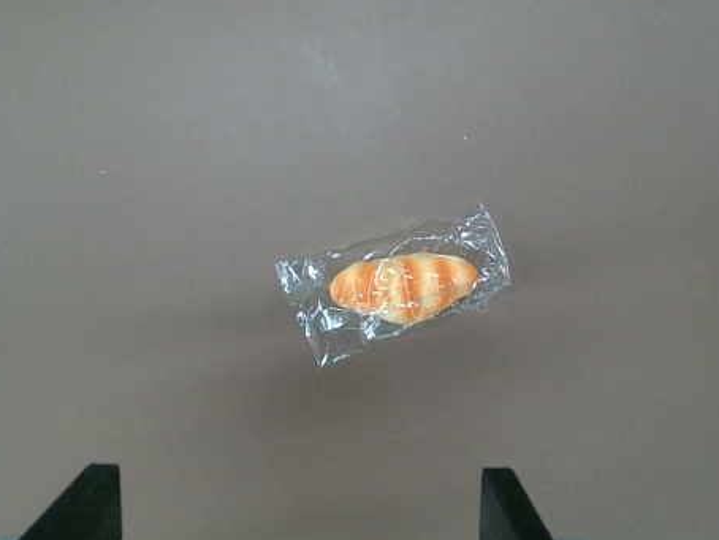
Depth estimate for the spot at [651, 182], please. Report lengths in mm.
Its depth is about 566 mm.

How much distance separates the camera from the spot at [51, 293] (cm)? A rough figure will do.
Roughly 58 cm.

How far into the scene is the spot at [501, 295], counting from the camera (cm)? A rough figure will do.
Roughly 58 cm.

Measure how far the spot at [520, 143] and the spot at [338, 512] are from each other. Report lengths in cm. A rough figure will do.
Estimated: 40 cm.

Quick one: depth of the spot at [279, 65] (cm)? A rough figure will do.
Looks like 54 cm.

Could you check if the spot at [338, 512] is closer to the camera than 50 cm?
no

